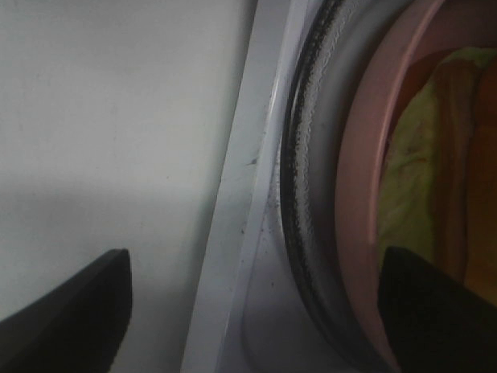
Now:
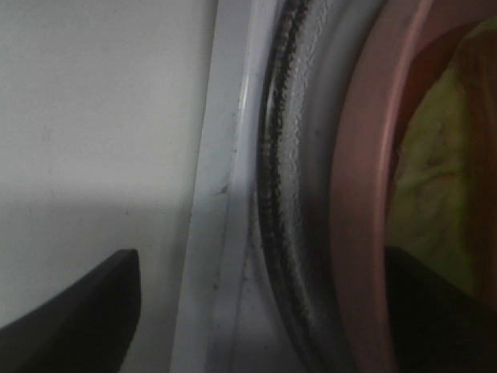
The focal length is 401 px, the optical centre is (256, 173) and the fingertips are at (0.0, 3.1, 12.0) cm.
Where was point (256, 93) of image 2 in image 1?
[283, 91]
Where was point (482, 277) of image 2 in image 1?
[436, 238]
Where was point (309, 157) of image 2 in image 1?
[315, 142]
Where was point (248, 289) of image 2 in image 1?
[264, 238]
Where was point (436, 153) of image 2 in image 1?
[414, 143]
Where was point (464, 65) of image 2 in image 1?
[438, 82]
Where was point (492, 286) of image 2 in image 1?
[443, 245]
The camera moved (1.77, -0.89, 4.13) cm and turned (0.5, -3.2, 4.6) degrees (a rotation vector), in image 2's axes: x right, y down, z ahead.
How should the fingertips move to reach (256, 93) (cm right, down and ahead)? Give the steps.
Same point in image 1: (283, 91)
Lens distortion: small
Corrected for the turn = (283, 91) rotated by (-0.5, 3.2, -4.6) degrees = (299, 91)
Parallax in x = 299 - 256 = 43 px
Pixels from centre = 299 - 256 = 43 px
Depth = (focal length · move right - pixels from centre · move ahead) / parallax = (401 · 1.77 - 43 · 4.13) / 43 = (709.77 - 177.59) / 43 = 532.18 / 43 = 12.4 cm
Right of the camera = (x - centre x) · depth / focal length = (256 - 256) · 12.4 / 401 = 0.0 cm
Down from the camera = (y - centre y) · depth / focal length = (93 - 173) · 12.4 / 401 = -2.5 cm
Offset = (right, down, depth) - fingertips = (0.0, -2.5, 12.4) - (0.0, 3.1, 12.0) = (0.0, -5.6, 0.4) cm
Between the fingers? no
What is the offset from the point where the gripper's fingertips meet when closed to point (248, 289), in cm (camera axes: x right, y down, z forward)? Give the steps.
Same point in image 1: (264, 238)
Lens distortion: small
Corrected for the turn = (264, 238) rotated by (-0.5, 3.2, -4.6) degrees = (292, 240)
Parallax in y = 240 - 289 = -49 px
Pixels from centre = 240 - 173 = 67 px
Depth = (focal length · move down - pixels from centre · move ahead) / parallax = (401 · (-0.89) - 67 · 4.13) / (-49) = (-356.89 - 276.71) / (-49) = -633.6 / (-49) = 12.9 cm
Right of the camera = (x - centre x) · depth / focal length = (248 - 256) · 12.9 / 401 = -0.3 cm
Down from the camera = (y - centre y) · depth / focal length = (289 - 173) · 12.9 / 401 = 3.7 cm
Offset = (right, down, depth) - fingertips = (-0.3, 3.7, 12.9) - (0.0, 3.1, 12.0) = (-0.3, 0.6, 0.9) cm
Between the fingers? maybe
